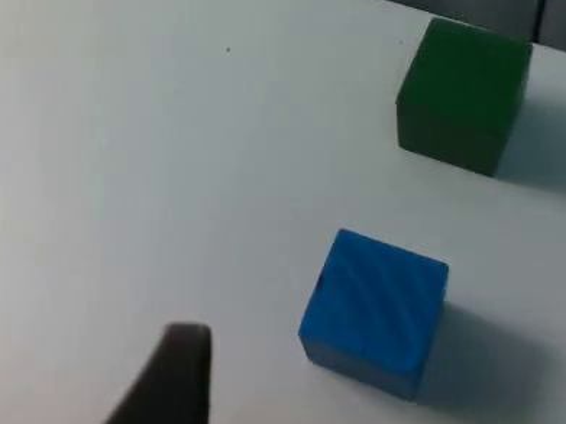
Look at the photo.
More than 4.6 inches wide: is that true of the green cube at pixel <461, 93>? Write 1 for yes and 0 for no.

0

Tell me the distance between the blue cube at pixel <374, 308> and the green cube at pixel <461, 93>.

4.5 inches

